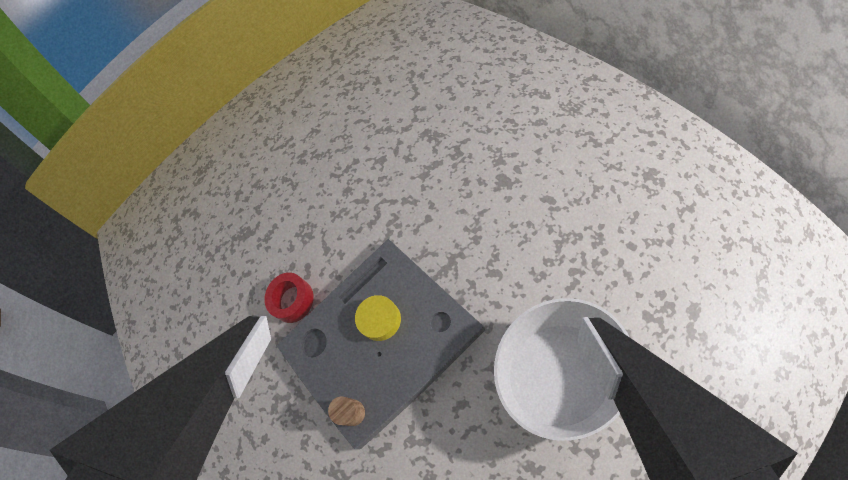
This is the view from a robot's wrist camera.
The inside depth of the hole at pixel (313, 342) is 0.7 cm.
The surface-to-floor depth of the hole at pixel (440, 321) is 0.6 cm.
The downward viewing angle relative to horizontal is 60 deg.
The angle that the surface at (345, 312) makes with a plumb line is 90 deg.
